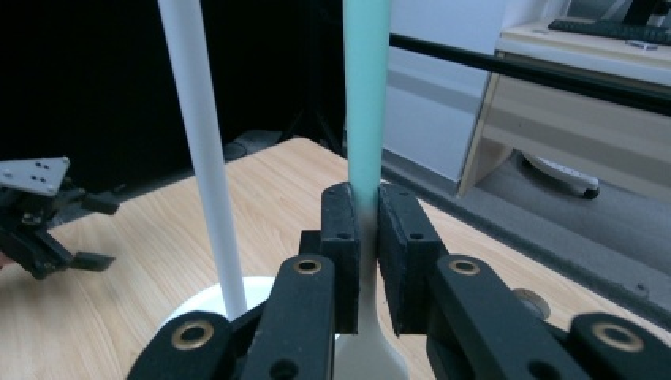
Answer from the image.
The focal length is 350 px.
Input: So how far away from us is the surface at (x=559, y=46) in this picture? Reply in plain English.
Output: The camera sees the surface at (x=559, y=46) at a depth of 112.6 centimetres.
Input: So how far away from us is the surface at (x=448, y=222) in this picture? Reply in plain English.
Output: The camera sees the surface at (x=448, y=222) at a depth of 56.1 centimetres.
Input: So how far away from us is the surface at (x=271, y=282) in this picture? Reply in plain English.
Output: The camera sees the surface at (x=271, y=282) at a depth of 43.0 centimetres.
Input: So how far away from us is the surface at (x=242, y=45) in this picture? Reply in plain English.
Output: The camera sees the surface at (x=242, y=45) at a depth of 171.0 centimetres.
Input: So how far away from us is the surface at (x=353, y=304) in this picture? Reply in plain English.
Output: The camera sees the surface at (x=353, y=304) at a depth of 8.1 centimetres.
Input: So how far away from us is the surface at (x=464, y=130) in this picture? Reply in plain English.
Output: The camera sees the surface at (x=464, y=130) at a depth of 150.9 centimetres.
